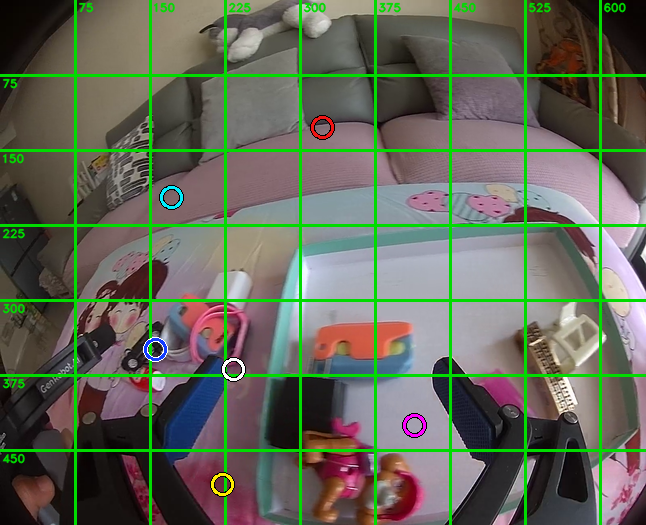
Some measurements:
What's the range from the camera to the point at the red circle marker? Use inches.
27.0 inches
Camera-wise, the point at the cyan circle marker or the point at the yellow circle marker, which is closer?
The point at the yellow circle marker
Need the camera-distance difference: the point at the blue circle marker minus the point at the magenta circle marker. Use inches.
3.3 inches
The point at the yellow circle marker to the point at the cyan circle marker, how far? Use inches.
28.9 inches
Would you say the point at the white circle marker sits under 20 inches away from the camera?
Yes
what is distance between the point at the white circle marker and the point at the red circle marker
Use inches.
30.0 inches
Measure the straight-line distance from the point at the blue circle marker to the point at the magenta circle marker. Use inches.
10.5 inches
